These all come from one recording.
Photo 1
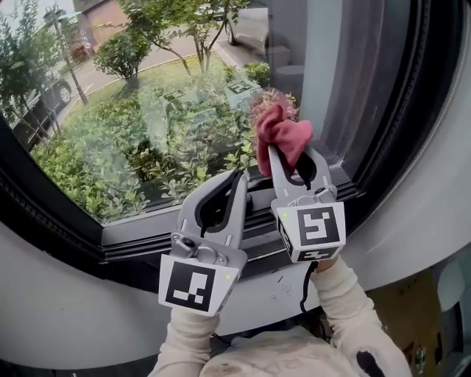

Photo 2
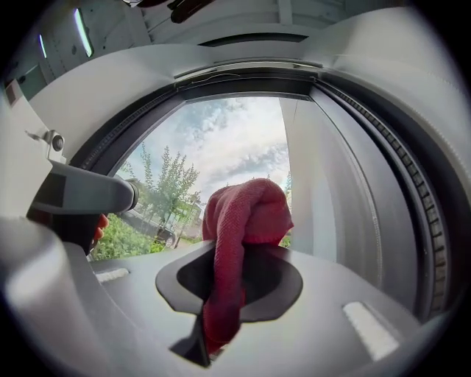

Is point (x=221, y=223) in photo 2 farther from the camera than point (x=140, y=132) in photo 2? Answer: no
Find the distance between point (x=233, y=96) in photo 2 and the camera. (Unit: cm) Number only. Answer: 48
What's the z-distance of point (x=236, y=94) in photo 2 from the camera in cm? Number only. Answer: 45
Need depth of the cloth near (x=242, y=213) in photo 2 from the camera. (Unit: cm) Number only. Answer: 7
